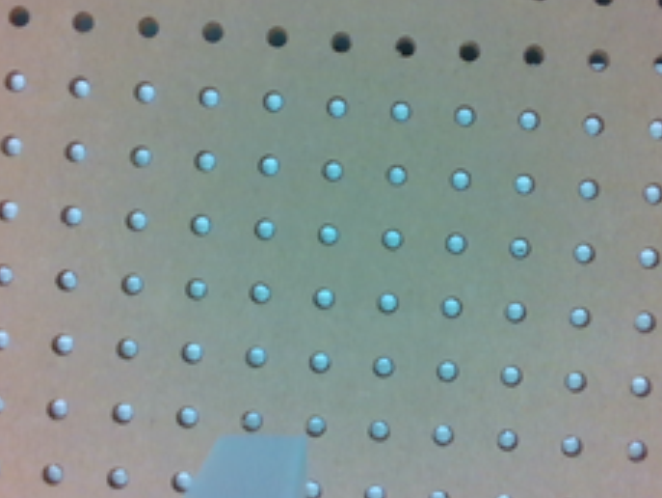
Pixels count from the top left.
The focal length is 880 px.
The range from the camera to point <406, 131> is 34.9 centimeters.
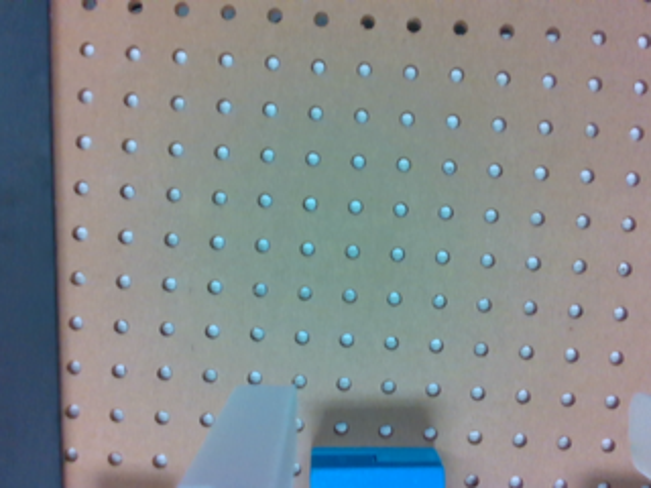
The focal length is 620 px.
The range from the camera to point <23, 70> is 34.0 centimeters.
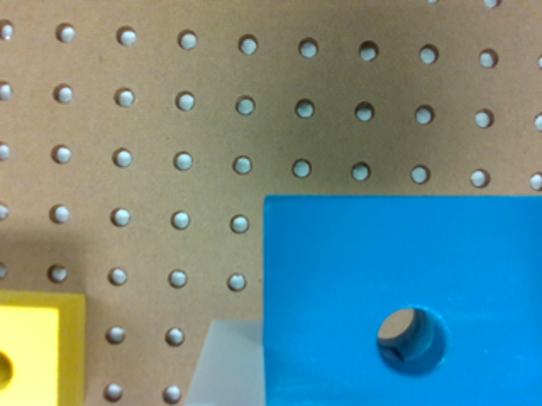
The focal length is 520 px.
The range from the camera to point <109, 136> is 21.9 centimeters.
